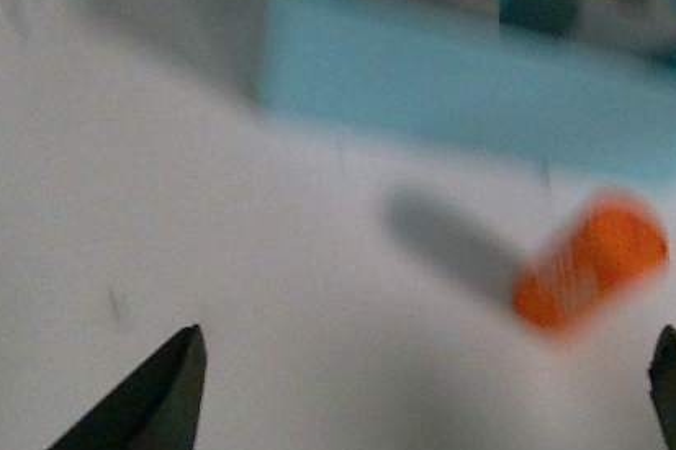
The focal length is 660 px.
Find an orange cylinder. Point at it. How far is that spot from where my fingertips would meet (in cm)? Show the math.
Where the fingertips would meet: pixel (411, 333), depth ~ 10.2 cm
Orange cylinder: pixel (590, 262), depth ~ 32.5 cm
Forward = object depth - fingertip depth = 32.5 - 10.2 = 22.3 cm
Right of the fingertips ~ 10.8 cm
Down from the fingertips ~ 1.2 cm
Total distance = sqrt(forward**2 + right**2 + down**2) = sqrt(22.3**2 + 10.8**2 + 1.2**2) = 24.8 cm
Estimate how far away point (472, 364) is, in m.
0.361
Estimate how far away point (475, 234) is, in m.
0.413
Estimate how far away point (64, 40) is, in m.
0.420
